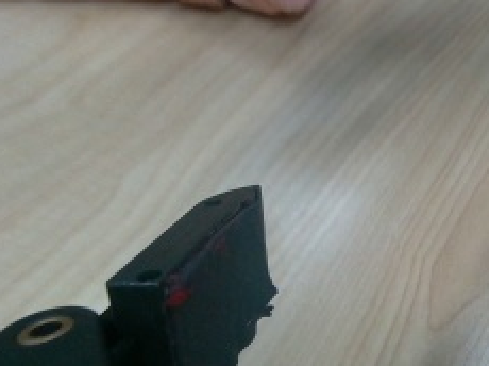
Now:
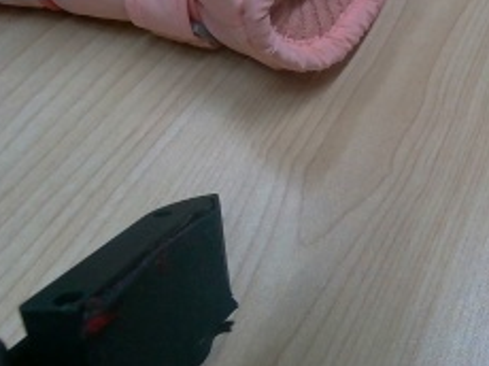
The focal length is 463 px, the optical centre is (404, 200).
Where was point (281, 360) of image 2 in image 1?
out of view
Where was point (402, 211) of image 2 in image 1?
out of view
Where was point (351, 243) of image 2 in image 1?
[469, 333]
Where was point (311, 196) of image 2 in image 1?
[438, 289]
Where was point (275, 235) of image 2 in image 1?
[411, 318]
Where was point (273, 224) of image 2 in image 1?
[409, 309]
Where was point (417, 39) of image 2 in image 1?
out of view
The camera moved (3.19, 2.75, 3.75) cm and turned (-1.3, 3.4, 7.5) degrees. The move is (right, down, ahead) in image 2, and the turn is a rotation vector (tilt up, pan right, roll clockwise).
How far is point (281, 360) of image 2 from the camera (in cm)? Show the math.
In image 1: out of view, so can't triangulate
Depth by eye ≈ 10.3 cm
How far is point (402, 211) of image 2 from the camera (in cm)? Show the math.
In image 1: out of view, so can't triangulate
Depth by eye ≈ 12.7 cm
